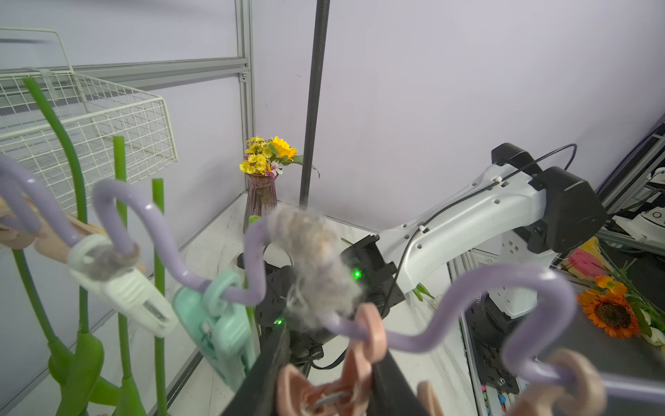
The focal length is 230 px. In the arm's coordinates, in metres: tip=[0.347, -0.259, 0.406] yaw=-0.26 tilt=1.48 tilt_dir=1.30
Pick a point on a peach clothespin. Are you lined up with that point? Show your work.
Peach clothespin: at (340, 397)
Where the gripper would land if it went straight down: (327, 337)
Gap right in the image ≈ 0.004 m
Gap up in the image ≈ -0.021 m
Image right, in the arm's axes = (cos(yaw), sin(yaw)) = (cos(-0.26), sin(-0.26)) = (0.966, -0.257)
Image up, in the arm's axes = (-sin(yaw), cos(yaw)) = (0.257, 0.966)
Move = gap right · image right + gap up · image up = 0.004 · (0.966, -0.257) + (-0.021) · (0.257, 0.966) = (-0.002, -0.021) m
New position = tip + move = (0.347, -0.259) + (-0.002, -0.021) = (0.345, -0.280) m
Distance to move = √((-0.002)² + (-0.021)²) = 0.021 m
Lined up (within 0.02 m)? 0.021 ≥ 0.02, so no
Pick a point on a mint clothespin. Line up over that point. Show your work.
Mint clothespin: at (213, 319)
Where the gripper would land if it went straight down: (327, 337)
Gap right in the image ≈ -0.045 m
Gap up in the image ≈ 0.001 m
Image right, in the arm's axes = (cos(yaw), sin(yaw)) = (cos(-0.26), sin(-0.26)) = (0.966, -0.257)
Image up, in the arm's axes = (-sin(yaw), cos(yaw)) = (0.257, 0.966)
Move = gap right · image right + gap up · image up = -0.045 · (0.966, -0.257) + 0.001 · (0.257, 0.966) = (-0.043, 0.013) m
New position = tip + move = (0.347, -0.259) + (-0.043, 0.013) = (0.304, -0.246) m
Distance to move = √((-0.043)² + 0.013²) = 0.045 m
Already lined up (within 0.02 m)? 0.045 ≥ 0.02, so no
